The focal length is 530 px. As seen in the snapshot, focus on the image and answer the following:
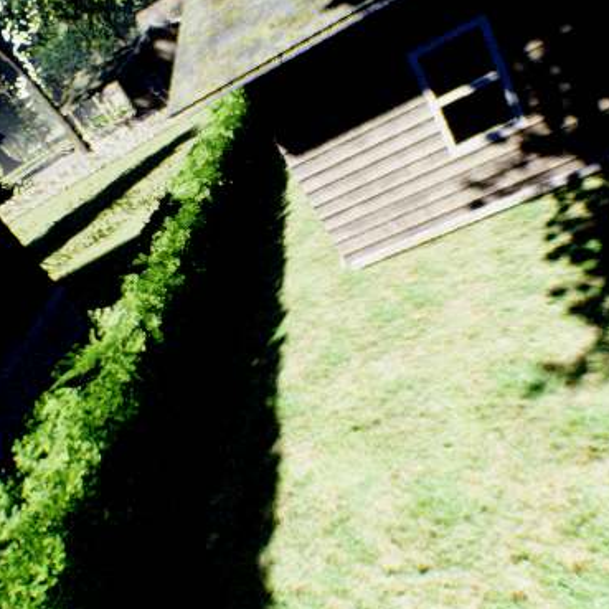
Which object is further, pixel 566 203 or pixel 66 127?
pixel 66 127

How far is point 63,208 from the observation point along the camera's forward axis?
29650mm

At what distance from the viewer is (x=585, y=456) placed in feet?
14.9

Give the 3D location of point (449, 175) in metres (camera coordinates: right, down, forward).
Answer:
(2.04, -1.85, 7.35)

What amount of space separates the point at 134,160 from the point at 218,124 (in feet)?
58.9

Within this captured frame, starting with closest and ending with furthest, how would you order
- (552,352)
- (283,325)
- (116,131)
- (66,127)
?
(552,352) → (283,325) → (66,127) → (116,131)

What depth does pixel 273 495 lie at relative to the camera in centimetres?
583

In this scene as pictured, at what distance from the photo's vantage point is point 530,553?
4.23m

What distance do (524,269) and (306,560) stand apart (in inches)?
157

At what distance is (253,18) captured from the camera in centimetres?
606

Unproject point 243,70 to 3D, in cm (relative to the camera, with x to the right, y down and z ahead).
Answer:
(-67, -258, 545)

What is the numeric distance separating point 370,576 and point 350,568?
20cm

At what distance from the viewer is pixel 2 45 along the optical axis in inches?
1264

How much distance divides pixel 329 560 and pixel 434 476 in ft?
3.83

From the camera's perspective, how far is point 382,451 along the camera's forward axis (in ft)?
18.2

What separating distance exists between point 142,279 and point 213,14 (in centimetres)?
397

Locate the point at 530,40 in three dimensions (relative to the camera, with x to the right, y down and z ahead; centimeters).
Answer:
(281, -329, 623)

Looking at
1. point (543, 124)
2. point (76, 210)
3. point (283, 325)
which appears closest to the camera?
point (543, 124)

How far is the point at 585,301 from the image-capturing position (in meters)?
5.67

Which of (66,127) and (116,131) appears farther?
(116,131)

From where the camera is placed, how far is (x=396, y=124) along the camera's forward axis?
6.95 metres

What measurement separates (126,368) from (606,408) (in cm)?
464

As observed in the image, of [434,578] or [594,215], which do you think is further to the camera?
[594,215]
